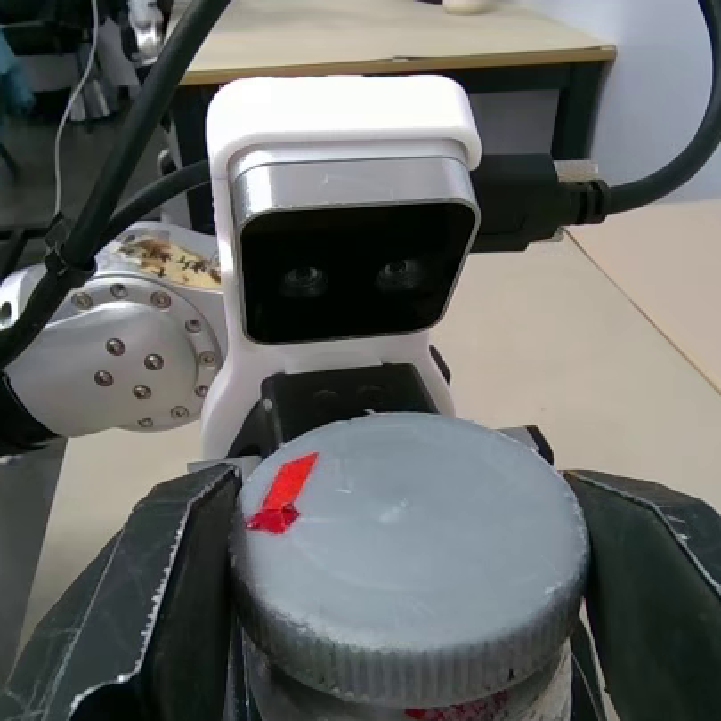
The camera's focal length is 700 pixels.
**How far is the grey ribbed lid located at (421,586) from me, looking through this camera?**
8.5 cm or so.

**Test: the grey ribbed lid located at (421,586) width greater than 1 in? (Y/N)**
Y

